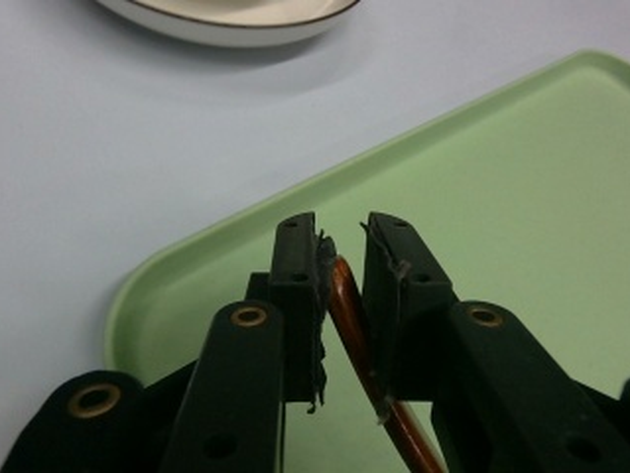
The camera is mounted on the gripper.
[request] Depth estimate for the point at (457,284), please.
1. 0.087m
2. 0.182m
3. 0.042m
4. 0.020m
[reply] 2
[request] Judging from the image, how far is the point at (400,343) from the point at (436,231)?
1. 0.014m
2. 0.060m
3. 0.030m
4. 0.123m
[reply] 4
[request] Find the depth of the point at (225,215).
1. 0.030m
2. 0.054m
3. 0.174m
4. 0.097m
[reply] 3
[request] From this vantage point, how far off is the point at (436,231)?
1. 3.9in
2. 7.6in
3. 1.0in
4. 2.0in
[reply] 2
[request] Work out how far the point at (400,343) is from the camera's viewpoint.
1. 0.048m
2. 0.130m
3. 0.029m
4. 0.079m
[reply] 4
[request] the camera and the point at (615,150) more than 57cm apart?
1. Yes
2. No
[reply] 2
